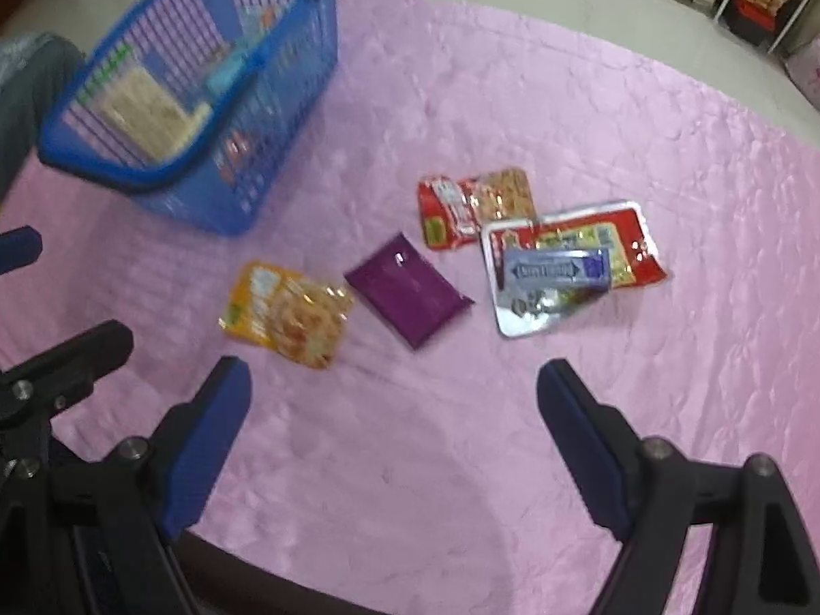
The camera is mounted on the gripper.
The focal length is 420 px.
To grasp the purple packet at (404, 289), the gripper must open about 4.9 cm.
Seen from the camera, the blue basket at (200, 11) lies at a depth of 33.5 cm.
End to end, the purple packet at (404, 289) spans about 6.9 cm.
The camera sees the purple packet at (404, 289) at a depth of 28.8 cm.
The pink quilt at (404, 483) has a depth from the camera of 24.2 cm.
